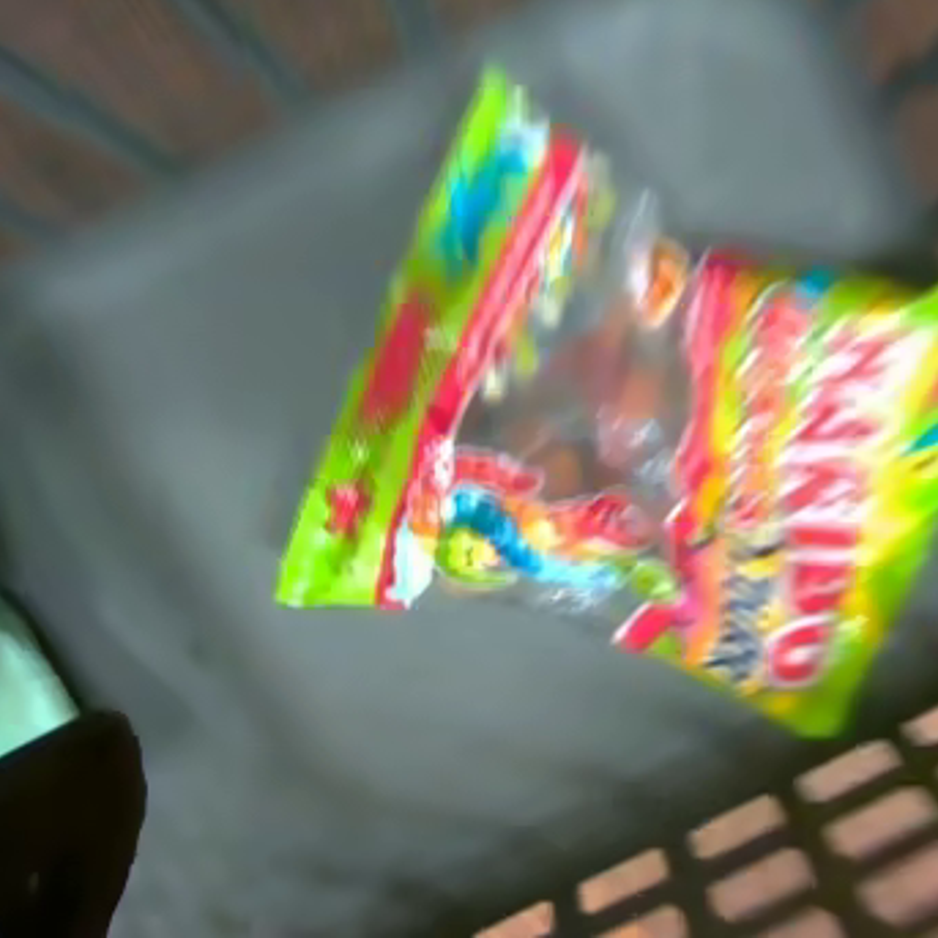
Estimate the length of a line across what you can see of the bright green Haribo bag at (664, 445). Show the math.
Real span ≈ 16.5 cm
Edges: (380, 334), (927, 549)
Span in pixels = √((927 - 380)² + (549 - 334)²) = 588 px
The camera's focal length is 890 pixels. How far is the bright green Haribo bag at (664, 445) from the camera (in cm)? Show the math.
Distance = focal length × real span / span in pixels = 890 × 16.5 / 588 = 25.0 cm
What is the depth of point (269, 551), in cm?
26.0
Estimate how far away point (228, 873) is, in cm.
27.4
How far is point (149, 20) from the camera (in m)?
0.16
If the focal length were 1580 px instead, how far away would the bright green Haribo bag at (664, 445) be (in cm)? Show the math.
Distance = focal length × real span / span in pixels = 1580 × 16.5 / 588 = 44.3 cm
